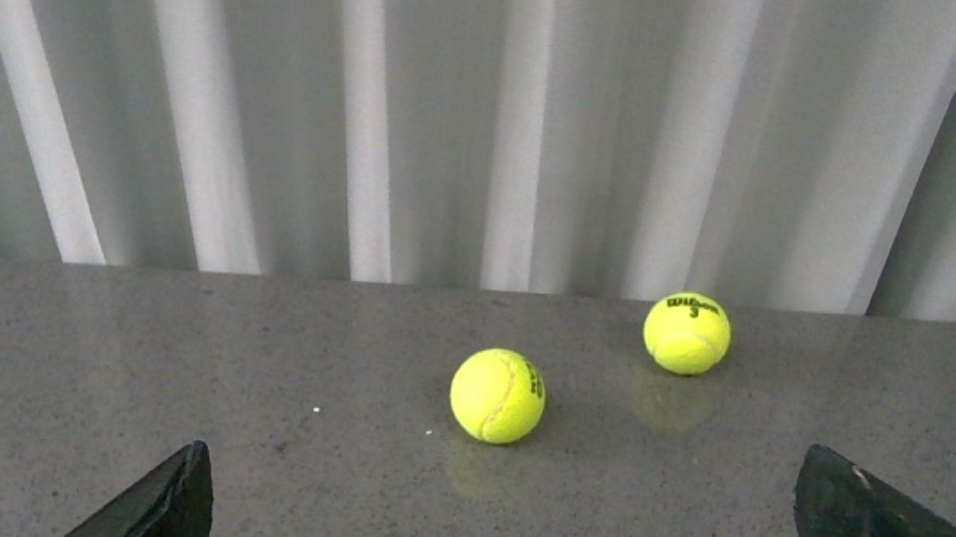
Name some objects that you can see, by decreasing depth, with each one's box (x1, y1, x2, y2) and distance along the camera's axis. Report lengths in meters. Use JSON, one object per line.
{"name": "yellow tennis ball", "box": [643, 292, 730, 374], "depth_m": 0.569}
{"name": "yellow tennis ball", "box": [449, 347, 546, 444], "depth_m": 0.473}

